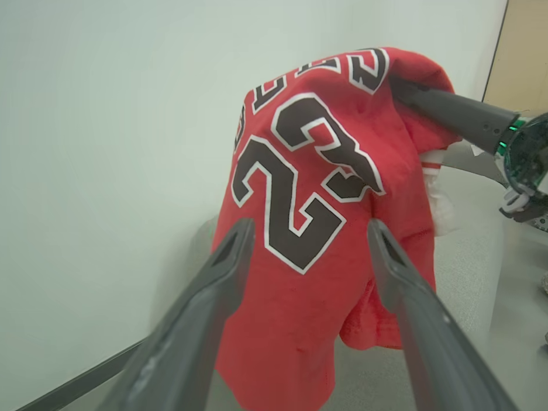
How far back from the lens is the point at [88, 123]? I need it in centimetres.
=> 46.9 cm.
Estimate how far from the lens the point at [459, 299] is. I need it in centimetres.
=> That's 37.7 cm.
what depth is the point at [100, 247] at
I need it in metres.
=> Approximately 0.538 m.
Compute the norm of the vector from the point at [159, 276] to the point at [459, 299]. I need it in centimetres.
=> Close to 59.0 cm.
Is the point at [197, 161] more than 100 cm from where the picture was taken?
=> no
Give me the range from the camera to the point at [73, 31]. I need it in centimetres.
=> It's 42.0 cm away.
